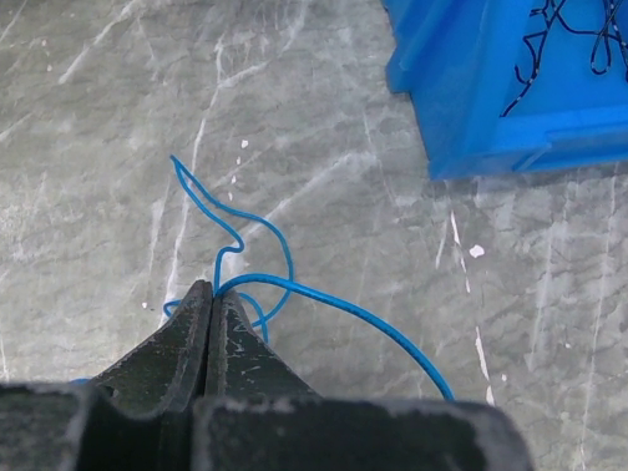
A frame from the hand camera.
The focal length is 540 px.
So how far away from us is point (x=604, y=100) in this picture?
About 31.2 centimetres
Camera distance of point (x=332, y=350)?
About 25.4 centimetres
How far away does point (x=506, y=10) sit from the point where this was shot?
About 19.1 centimetres
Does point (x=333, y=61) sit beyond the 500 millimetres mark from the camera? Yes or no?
No
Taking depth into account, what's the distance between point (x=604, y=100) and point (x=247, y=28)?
About 19.8 centimetres
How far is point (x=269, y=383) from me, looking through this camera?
About 8.1 centimetres
